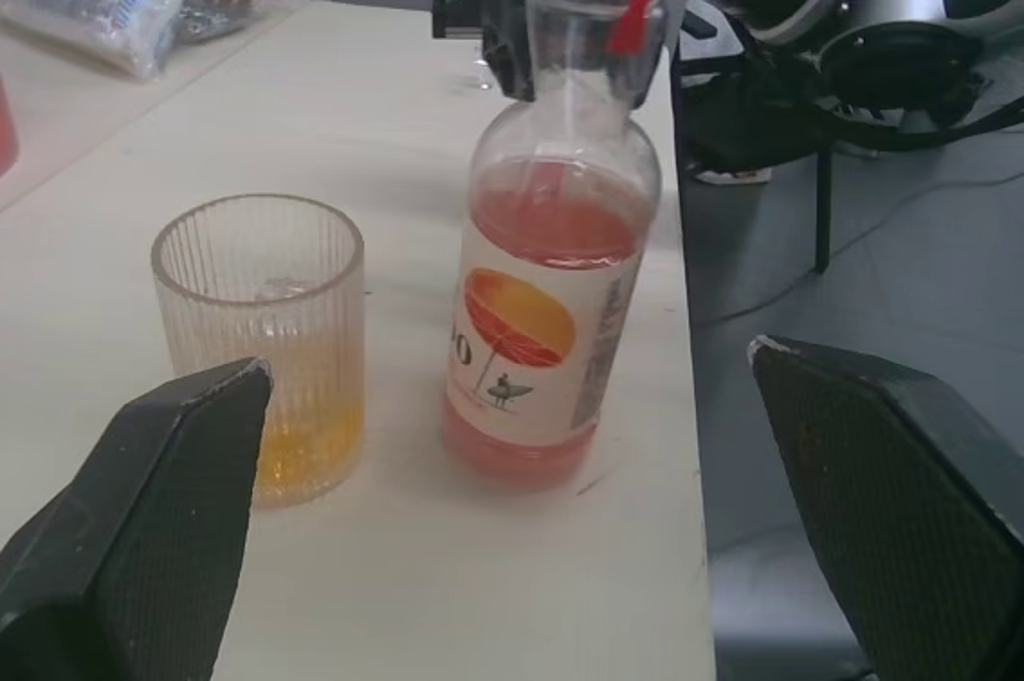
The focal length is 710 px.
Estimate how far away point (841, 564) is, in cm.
7.9
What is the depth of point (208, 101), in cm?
54.8
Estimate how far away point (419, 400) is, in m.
0.306
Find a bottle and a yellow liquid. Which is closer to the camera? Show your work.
Bottle: at (565, 172), depth ≈ 20.6 cm
Yellow liquid: at (309, 458), depth ≈ 25.8 cm
Compare the depths: 20.6 < 25.8
Closer: bottle
